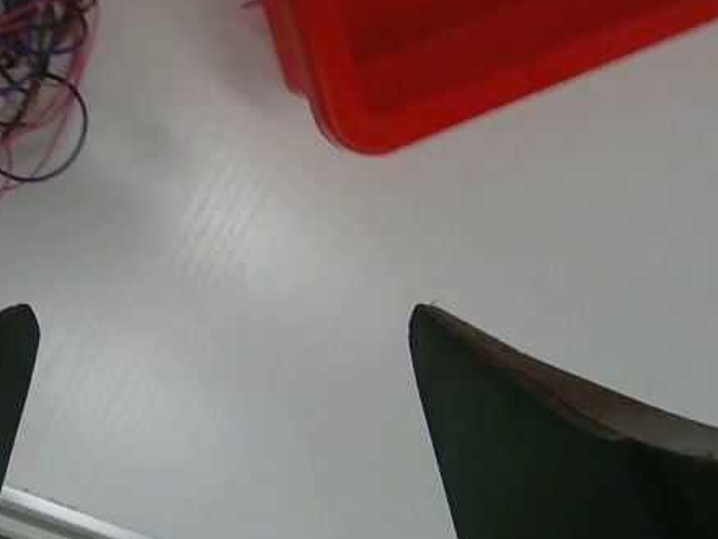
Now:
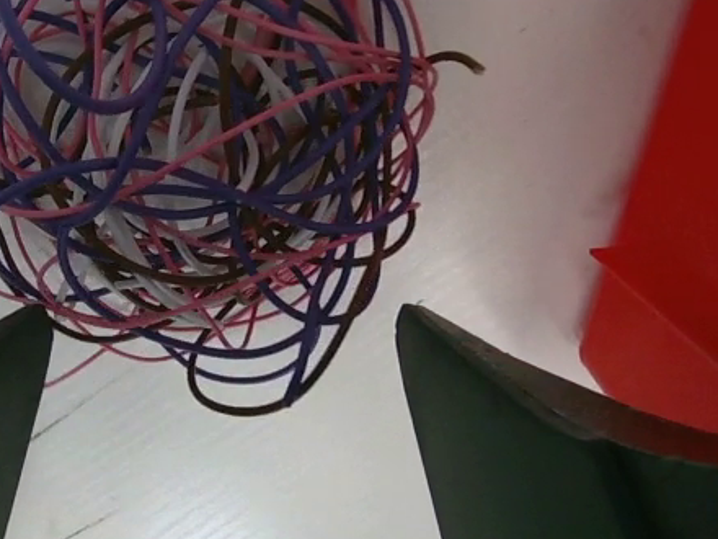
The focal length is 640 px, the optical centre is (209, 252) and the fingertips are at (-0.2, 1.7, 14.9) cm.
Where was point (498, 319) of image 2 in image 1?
[231, 89]
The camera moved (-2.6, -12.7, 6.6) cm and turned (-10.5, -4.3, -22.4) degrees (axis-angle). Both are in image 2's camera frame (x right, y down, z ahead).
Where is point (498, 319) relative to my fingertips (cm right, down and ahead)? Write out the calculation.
Match in image 1: (231, 89)
Lens distortion: small
Corrected for the turn = (231, 89) rotated by (10.5, 4.3, 22.4) degrees = (370, -10)
Shift in y = -10 − 319 = -329 px
Pixels from centre = -10 − 252 = -262 px
Depth = (focal length × move down − pixels from centre × move ahead) ÷ shift = (640 × (-12.7) − (-262) × 6.6) ÷ (-329) = (-8128 − (-1729.2)) ÷ (-329) = -6398.8 ÷ (-329) = 19.4 cm
Right of the camera ≈ 9.0 cm
Down from the camera ≈ 2.0 cm
Offset = (right, down, depth) − fingertips = (9.0, 2.0, 19.4) − (-0.2, 1.7, 14.9) = (9.2, 0.3, 4.5) cm
Between the fingers? no
